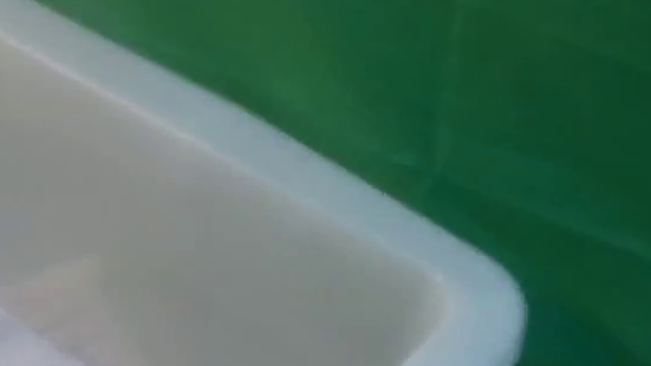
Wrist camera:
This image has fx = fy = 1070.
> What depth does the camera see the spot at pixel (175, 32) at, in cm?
39.9 cm
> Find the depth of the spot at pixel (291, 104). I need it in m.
0.380 m
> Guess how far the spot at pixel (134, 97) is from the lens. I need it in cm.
39.1 cm
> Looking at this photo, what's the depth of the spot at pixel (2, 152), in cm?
44.5 cm
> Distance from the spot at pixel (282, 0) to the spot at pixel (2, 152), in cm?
15.3 cm
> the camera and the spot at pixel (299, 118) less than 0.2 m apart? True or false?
False
